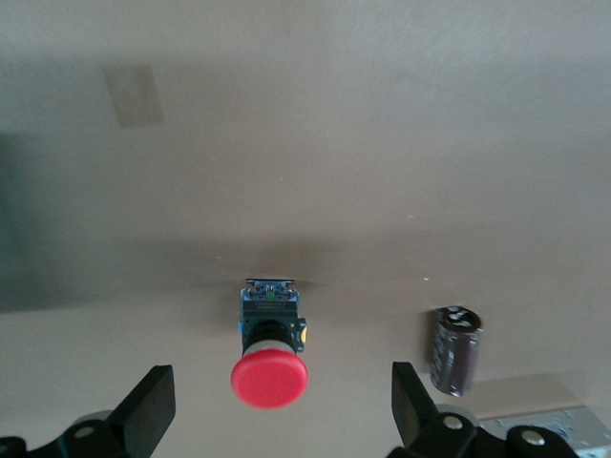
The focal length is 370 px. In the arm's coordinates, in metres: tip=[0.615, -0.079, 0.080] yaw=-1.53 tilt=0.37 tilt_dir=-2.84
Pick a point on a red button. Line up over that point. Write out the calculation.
Red button: pixel (269, 377)
Going straight down, the gripper lands at: (278, 268)
Gap right in the picture ≈ -0.009 m
Gap up in the picture ≈ -0.020 m
Picture right, in the arm's axes = (cos(yaw), sin(yaw)) = (cos(-1.53), sin(-1.53)) = (0.041, -0.999)
Picture up, in the arm's axes = (-sin(yaw), cos(yaw)) = (0.999, 0.041)
Move = gap right · picture right + gap up · picture up = -0.009 · (0.041, -0.999) + (-0.020) · (0.999, 0.041) = (-0.020, 0.008) m
Target = tip + move = (0.615, -0.079) + (-0.020, 0.008) = (0.595, -0.071) m
Distance to move = √((-0.020)² + 0.008²) = 0.022 m
Lined up to begin with (within 0.02 m)? 0.022 ≥ 0.02, so no
